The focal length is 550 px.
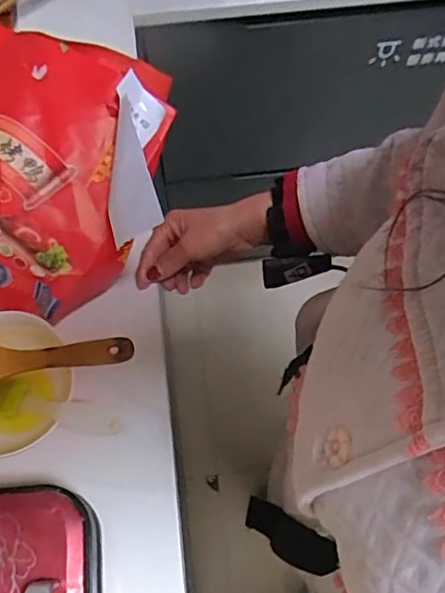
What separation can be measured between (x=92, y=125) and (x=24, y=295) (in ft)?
0.564

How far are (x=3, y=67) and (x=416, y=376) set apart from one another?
1.604 feet

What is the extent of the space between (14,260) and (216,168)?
23.78 inches

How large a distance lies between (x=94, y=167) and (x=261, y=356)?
38.40 inches

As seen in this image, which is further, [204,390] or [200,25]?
[204,390]

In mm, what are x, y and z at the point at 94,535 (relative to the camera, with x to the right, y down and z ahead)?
(-104, 195, 432)

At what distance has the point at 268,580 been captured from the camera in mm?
1269

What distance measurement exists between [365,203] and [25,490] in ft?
1.252

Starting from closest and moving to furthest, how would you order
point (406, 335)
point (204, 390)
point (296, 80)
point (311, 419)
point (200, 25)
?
point (406, 335) < point (311, 419) < point (200, 25) < point (296, 80) < point (204, 390)

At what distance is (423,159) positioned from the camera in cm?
28.4

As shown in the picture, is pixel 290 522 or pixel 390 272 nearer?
pixel 390 272

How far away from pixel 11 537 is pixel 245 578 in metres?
1.001

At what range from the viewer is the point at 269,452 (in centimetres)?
139.8

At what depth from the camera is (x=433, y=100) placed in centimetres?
99.3

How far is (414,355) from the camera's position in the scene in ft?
0.811

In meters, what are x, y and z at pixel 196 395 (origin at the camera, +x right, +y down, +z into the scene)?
(-0.066, 0.253, 1.381)

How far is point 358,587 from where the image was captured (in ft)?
0.827

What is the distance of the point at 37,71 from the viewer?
534 millimetres

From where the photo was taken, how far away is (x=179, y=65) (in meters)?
0.853

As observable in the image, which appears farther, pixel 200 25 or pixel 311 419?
pixel 200 25

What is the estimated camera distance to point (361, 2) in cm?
83.7

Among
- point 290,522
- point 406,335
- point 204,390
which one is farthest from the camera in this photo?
point 204,390

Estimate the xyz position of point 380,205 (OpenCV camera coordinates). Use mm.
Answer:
(140, -78, 507)
